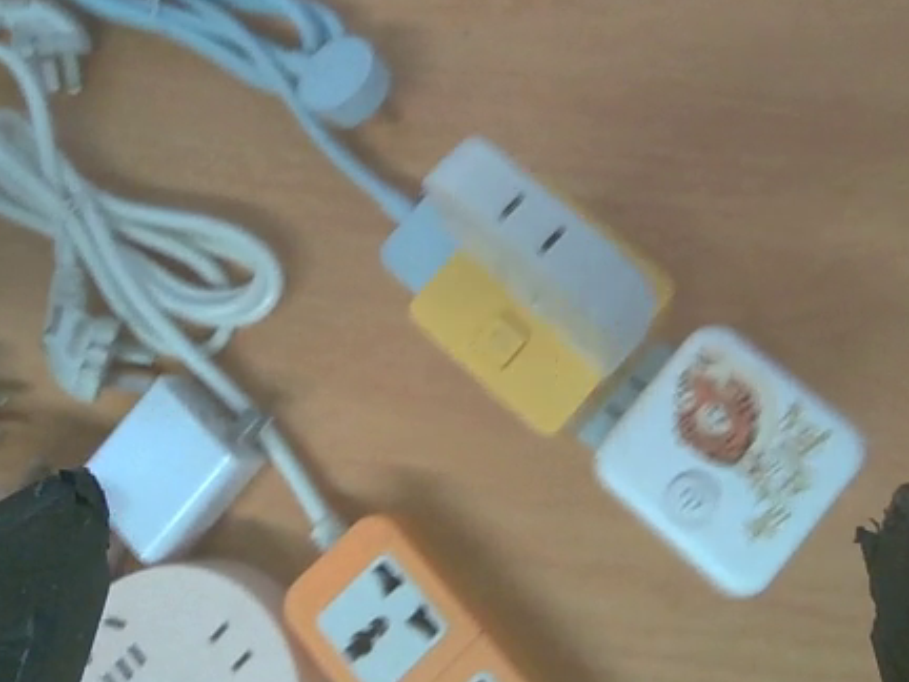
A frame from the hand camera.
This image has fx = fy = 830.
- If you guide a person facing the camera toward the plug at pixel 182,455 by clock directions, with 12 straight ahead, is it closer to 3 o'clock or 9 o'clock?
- 3 o'clock
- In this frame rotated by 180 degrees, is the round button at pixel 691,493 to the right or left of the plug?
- Left
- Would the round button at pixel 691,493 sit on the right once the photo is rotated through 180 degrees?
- No
